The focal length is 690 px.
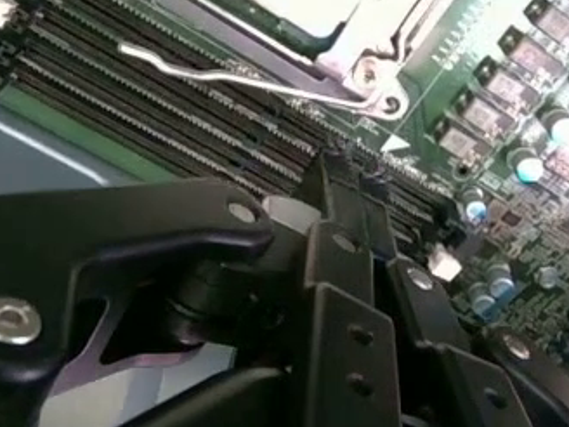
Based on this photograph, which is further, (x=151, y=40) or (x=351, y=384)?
(x=151, y=40)

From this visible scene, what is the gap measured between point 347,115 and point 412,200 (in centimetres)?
3.4

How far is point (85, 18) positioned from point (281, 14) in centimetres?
5.5

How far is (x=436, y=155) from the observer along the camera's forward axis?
211 mm

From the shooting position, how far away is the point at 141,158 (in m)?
0.21

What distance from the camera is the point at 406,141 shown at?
0.686 feet

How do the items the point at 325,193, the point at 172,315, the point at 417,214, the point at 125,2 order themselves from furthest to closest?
the point at 417,214 → the point at 125,2 → the point at 325,193 → the point at 172,315

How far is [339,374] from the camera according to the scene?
8.1 cm

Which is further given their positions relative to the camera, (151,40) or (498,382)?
(151,40)

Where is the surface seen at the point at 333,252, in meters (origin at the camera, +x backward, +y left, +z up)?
(-0.114, -0.008, -0.007)

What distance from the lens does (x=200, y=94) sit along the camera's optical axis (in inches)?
7.90

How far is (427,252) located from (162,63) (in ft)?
0.32

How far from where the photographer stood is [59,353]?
72 millimetres

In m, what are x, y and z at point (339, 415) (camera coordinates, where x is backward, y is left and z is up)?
(-0.074, -0.006, -0.022)

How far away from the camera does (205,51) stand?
7.73 inches

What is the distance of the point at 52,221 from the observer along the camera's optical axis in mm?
89

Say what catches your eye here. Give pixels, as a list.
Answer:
- thin wire lever (231, 75)
